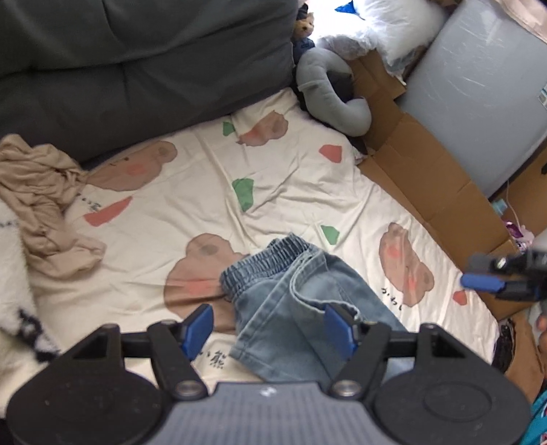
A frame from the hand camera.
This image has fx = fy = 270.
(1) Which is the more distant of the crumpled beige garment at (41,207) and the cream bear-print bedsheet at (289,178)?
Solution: the cream bear-print bedsheet
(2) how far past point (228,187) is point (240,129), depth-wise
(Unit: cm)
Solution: 12.7 centimeters
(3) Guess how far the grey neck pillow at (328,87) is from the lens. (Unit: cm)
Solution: 61.4 centimeters
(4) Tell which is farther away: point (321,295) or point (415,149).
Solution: point (415,149)
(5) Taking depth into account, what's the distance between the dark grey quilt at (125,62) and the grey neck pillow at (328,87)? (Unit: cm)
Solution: 47.0 centimeters
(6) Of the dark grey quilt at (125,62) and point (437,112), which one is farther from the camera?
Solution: point (437,112)
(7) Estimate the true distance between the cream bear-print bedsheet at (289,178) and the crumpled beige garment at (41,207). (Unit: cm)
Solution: 48.1 centimeters
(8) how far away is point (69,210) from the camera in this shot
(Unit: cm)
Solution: 35.7 centimeters
